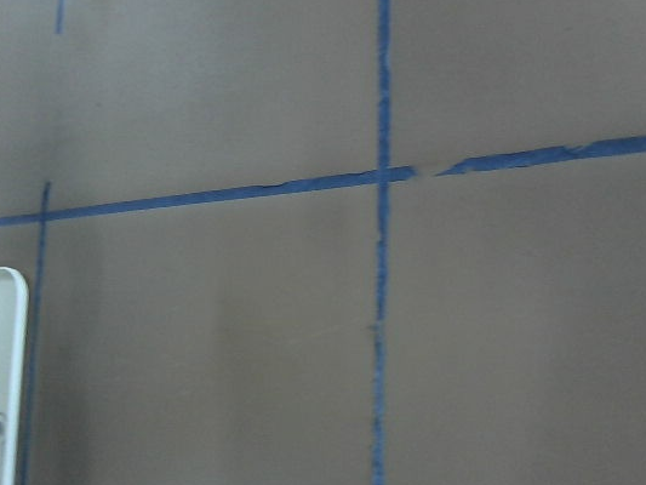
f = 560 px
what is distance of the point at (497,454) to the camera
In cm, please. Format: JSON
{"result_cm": 34.4}
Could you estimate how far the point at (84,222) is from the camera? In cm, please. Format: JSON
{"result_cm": 57.7}
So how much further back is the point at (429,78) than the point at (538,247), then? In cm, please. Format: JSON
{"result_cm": 5.2}
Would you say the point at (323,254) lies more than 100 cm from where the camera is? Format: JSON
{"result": false}
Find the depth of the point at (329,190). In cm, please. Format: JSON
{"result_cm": 43.0}
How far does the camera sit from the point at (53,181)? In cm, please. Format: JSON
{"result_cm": 61.0}
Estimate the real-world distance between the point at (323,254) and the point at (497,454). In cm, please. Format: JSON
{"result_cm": 18.4}
